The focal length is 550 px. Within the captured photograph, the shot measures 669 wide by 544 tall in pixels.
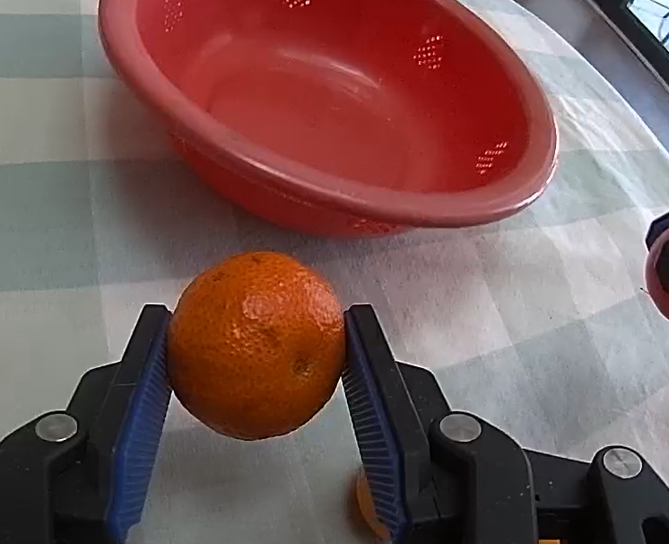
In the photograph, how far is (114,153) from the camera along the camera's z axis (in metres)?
0.206

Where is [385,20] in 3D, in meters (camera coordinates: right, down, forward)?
(0.030, -0.134, 0.279)

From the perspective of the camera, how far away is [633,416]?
9.34 inches

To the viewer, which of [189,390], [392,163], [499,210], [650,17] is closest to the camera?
[189,390]

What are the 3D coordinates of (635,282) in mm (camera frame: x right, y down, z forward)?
(175, 12, 290)

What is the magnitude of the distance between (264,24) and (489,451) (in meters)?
0.251

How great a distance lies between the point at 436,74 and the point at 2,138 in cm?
21.4

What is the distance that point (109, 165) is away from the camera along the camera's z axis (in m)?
0.202

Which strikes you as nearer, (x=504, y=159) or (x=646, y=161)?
(x=504, y=159)

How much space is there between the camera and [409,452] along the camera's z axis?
0.084 metres

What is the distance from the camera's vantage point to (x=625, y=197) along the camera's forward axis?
33.5 cm

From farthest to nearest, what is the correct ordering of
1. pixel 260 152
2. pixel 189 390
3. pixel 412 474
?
pixel 260 152, pixel 189 390, pixel 412 474

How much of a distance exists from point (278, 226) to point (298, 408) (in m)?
0.119

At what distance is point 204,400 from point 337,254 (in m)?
0.124

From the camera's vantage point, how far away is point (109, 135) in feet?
0.688

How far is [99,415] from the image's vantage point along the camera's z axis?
0.084m

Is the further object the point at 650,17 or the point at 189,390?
the point at 650,17

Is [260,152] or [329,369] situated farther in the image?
[260,152]

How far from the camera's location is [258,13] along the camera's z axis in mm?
263

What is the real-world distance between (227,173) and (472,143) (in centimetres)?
12.9

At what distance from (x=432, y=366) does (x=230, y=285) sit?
0.409 ft

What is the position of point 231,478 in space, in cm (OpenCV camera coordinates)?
(-3.0, 6.5, 16.2)

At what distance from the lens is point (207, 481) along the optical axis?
0.159 meters
